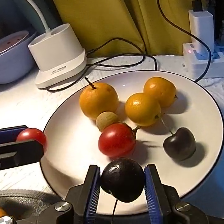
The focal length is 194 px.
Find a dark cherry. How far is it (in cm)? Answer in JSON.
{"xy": [179, 147], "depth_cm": 15.1}
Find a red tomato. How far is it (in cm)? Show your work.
Location: (117, 139)
Edge pixels: (98, 145), (135, 135)
Span in pixels = √((135 − 98)² + (145 − 135)²) = 38 px
Real span ≈ 3.4 cm
Distance = focal length × real span ÷ span in pixels = 194 × 3.4 ÷ 38 = 17.4 cm
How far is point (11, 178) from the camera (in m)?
0.191
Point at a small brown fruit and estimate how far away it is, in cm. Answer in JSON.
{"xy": [106, 118], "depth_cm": 19.0}
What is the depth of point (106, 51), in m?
0.361
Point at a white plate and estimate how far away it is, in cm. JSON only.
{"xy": [206, 114], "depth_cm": 17.5}
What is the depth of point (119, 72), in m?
0.309
